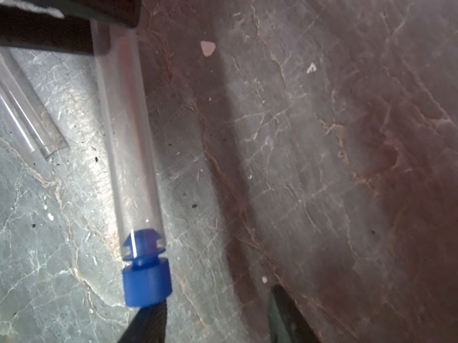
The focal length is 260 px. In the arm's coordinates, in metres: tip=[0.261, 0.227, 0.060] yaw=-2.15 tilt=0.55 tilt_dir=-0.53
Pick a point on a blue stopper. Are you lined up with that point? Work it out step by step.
Blue stopper: at (146, 283)
Spot straight below the gripper: (218, 266)
Error right in the image: about -0.022 m
Error up in the image: about 0.013 m (measured parallel to the ground, though from here the point appears below the landing spot)
Image right, in the arm's axes = (cos(yaw), sin(yaw)) = (cos(-2.15), sin(-2.15)) = (-0.547, -0.837)
Image up, in the arm's axes = (-sin(yaw), cos(yaw)) = (0.837, -0.547)
Move = error right * image right + error up * image up = -0.022 * (-0.547, -0.837) + 0.013 * (0.837, -0.547) = (0.023, 0.011) m
Target = tip + move = (0.261, 0.227) + (0.023, 0.011) = (0.284, 0.238) m
Length of the move = sqrt(0.023^2 + 0.011^2) = 0.025 m
Lined up (within 0.02 m)? 0.025 >= 0.02, so no
